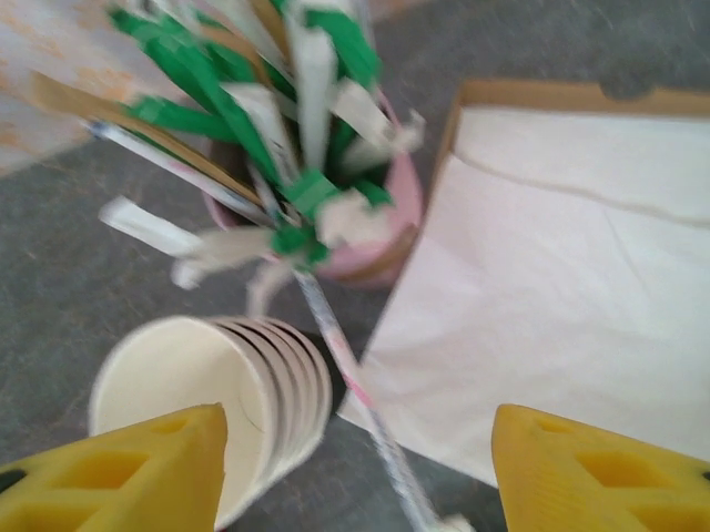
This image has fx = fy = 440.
Query: Find out if pixel [21, 413] is farther than 20 cm from the camera
Result: yes
Query: Find out if pixel [427, 433] is farther than 50 cm from the camera
Result: no
Query: Find out if pixel [690, 47] is farther than 80 cm from the camera
Result: no
